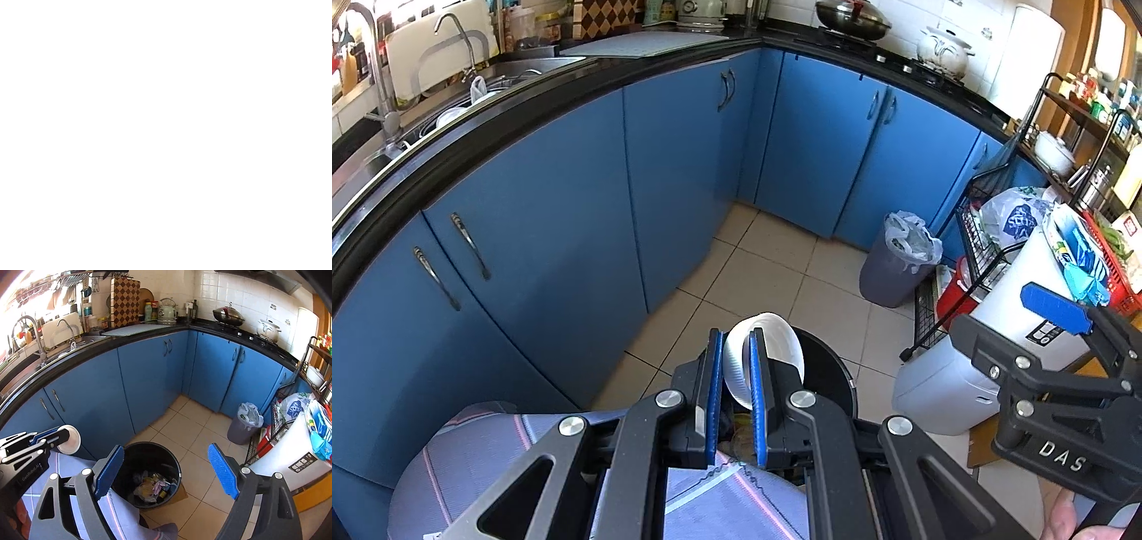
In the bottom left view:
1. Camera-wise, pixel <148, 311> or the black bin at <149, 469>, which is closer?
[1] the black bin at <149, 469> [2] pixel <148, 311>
1
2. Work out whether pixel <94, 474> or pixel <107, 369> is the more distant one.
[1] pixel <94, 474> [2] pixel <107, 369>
2
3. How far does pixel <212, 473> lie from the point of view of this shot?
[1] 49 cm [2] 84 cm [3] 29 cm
2
